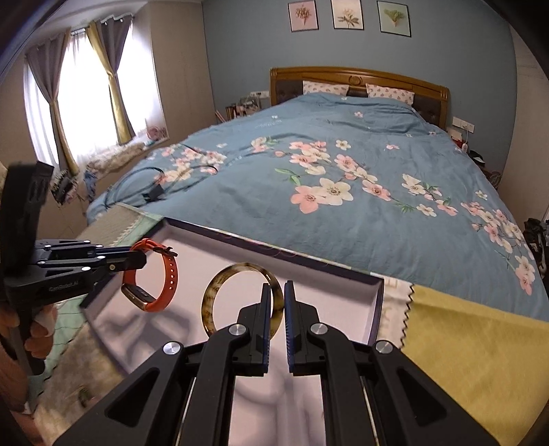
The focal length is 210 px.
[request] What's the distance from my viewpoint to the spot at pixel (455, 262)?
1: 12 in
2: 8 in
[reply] 1
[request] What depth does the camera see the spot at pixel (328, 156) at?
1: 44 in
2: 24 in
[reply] 2
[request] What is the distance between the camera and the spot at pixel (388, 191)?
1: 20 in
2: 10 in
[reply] 1
